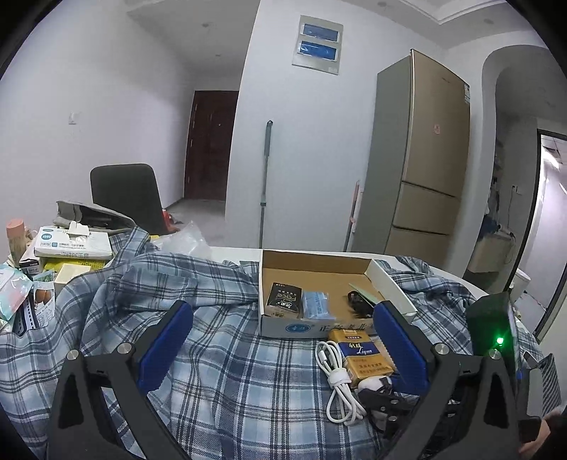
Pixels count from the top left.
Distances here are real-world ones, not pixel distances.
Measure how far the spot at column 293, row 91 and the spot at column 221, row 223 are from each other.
Roughly 2.13 metres.
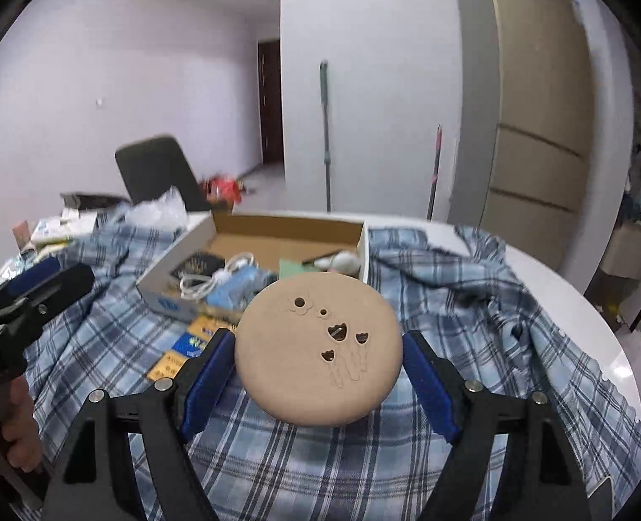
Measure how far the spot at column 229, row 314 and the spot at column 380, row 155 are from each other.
Roughly 1.26 metres.
